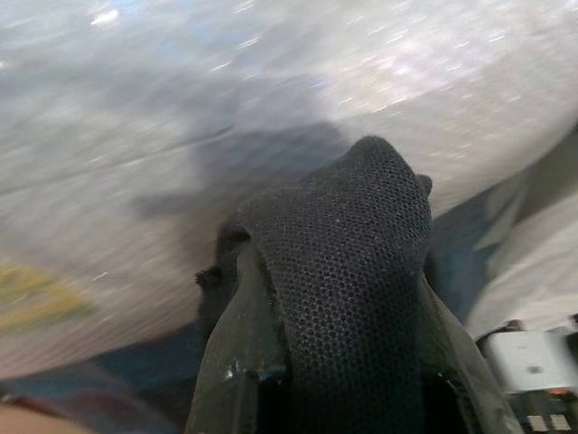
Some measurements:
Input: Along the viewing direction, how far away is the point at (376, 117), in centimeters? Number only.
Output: 15.9
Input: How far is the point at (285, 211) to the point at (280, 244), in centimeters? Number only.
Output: 0.8
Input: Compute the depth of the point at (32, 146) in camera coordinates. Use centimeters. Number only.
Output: 10.8
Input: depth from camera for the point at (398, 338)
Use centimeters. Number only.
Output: 6.0
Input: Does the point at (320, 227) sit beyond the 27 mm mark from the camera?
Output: Yes
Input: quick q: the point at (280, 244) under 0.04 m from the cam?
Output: No
